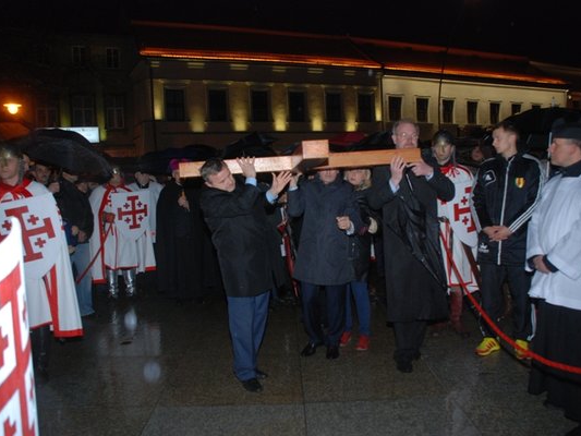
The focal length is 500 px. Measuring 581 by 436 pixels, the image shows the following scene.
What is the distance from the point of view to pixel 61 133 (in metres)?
6.11

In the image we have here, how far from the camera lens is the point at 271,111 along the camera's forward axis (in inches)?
1315

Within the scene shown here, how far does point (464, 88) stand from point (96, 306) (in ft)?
126

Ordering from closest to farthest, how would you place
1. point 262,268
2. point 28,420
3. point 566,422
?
1. point 28,420
2. point 566,422
3. point 262,268

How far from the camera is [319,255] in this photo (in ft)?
15.9

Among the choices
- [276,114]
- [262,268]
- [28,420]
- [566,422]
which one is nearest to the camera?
[28,420]

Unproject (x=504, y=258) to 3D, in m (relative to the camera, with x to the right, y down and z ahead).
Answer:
(2.02, 0.39, 4.73)

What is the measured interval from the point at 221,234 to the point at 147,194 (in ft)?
14.4

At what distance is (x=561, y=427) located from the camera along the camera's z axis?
3398mm

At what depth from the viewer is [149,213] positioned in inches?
328

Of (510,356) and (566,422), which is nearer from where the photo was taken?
(566,422)

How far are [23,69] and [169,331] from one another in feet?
60.4

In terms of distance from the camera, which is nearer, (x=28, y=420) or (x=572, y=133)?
(x=28, y=420)

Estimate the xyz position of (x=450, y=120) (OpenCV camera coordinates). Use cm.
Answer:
(1277, -778, 3975)

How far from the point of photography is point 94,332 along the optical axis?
6054mm

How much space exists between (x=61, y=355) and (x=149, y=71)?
27827 mm

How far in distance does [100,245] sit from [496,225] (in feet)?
19.3

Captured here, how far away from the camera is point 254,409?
381 centimetres

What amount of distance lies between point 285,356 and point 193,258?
122 inches

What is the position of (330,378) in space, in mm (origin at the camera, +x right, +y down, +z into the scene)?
(353, 1410, 4363)

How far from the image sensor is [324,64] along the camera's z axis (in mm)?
33868

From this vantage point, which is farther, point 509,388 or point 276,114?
point 276,114

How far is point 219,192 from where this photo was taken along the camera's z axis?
4080mm
